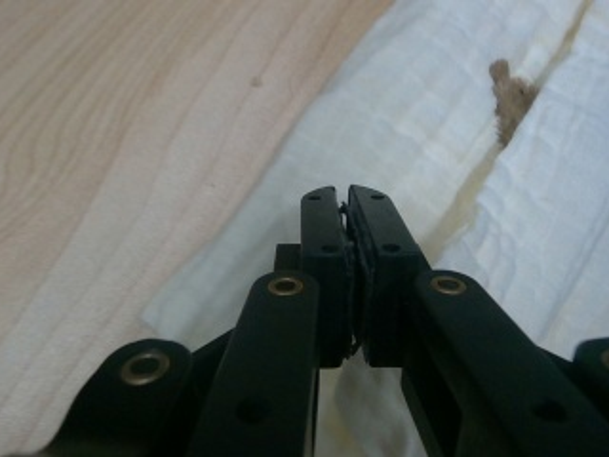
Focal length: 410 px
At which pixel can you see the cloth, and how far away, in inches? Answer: x=575, y=191, 5.3 in
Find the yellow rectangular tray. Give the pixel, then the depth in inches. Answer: No yellow rectangular tray in view, so I can't say.
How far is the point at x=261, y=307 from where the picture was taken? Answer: 2.7 in.
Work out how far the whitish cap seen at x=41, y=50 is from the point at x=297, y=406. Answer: I don't see any whitish cap in this image.
